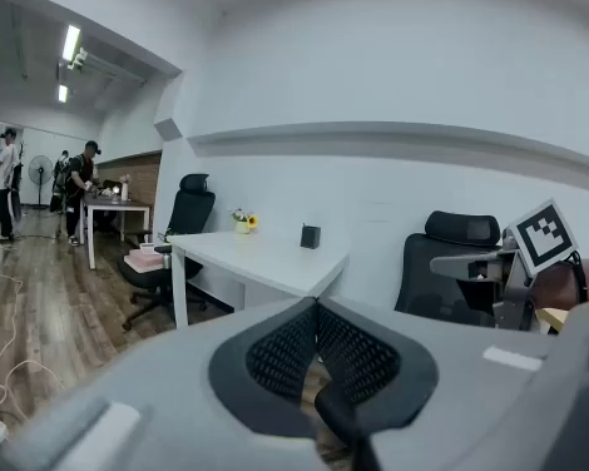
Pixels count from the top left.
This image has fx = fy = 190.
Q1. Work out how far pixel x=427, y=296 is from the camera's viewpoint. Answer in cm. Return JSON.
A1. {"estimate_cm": 71.7}

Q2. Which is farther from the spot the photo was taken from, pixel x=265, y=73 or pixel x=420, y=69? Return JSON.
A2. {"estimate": "pixel x=265, y=73"}

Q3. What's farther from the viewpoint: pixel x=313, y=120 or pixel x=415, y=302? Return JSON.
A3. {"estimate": "pixel x=313, y=120"}

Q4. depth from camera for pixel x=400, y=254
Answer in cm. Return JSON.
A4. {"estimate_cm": 96.0}

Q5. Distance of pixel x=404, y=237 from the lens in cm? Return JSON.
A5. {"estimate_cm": 94.1}

